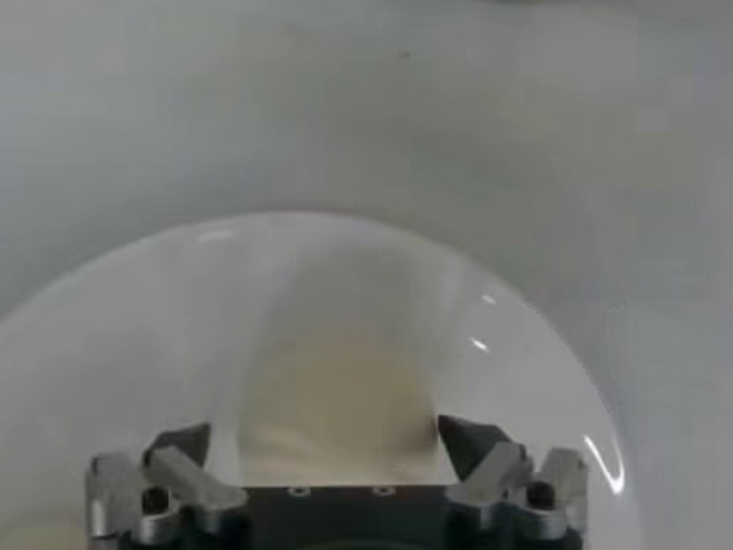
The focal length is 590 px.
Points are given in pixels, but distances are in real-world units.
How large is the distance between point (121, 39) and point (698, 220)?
10.96 inches

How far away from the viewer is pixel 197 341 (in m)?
0.217

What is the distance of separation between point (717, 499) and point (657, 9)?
24.3 centimetres

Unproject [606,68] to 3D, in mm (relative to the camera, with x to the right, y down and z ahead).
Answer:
(111, -96, 291)

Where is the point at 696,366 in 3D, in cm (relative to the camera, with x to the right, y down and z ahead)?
(16.2, 4.6, 30.6)

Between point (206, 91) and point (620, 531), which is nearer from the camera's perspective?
point (206, 91)

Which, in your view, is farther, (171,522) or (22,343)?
(22,343)

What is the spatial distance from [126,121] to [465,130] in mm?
143

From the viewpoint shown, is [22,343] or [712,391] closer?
[22,343]

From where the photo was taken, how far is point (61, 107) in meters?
0.209

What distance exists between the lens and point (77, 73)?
21.1 cm

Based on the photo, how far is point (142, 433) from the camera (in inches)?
8.31

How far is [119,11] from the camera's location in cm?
21.7

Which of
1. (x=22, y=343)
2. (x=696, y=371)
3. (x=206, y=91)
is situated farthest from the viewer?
(x=696, y=371)

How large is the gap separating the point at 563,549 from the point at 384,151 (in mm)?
164

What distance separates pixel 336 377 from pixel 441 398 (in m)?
0.047

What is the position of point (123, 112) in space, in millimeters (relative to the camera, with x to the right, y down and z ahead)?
(-93, -62, 216)

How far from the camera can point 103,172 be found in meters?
0.213

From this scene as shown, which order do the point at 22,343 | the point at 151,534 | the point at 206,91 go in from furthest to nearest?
the point at 206,91 → the point at 22,343 → the point at 151,534

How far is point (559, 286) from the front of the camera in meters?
0.280

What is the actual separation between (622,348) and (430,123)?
0.141 m

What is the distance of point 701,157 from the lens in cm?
30.9

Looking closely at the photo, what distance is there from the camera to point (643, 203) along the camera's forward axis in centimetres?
29.6
